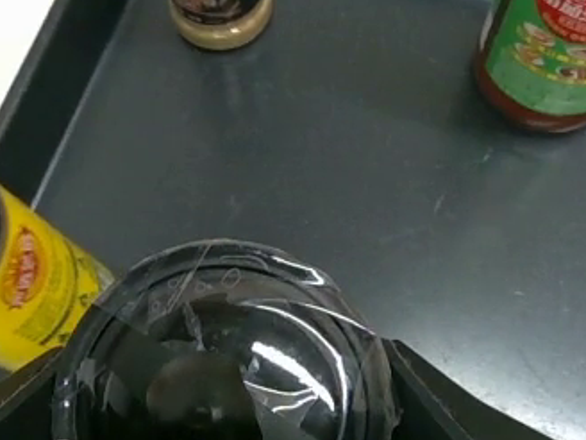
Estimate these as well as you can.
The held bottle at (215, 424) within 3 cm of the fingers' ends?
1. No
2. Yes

1

